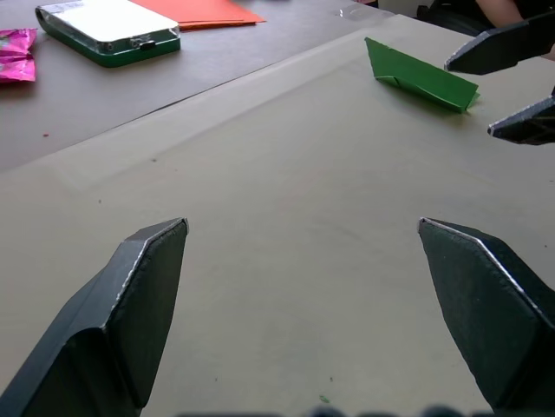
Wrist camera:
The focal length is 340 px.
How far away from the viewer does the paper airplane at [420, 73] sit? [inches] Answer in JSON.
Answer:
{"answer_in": 14.1}
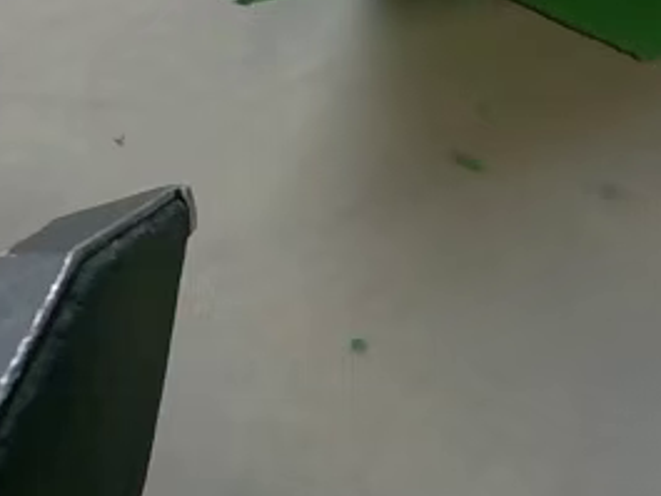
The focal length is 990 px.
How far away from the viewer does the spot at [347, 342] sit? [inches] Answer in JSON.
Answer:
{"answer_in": 5.4}
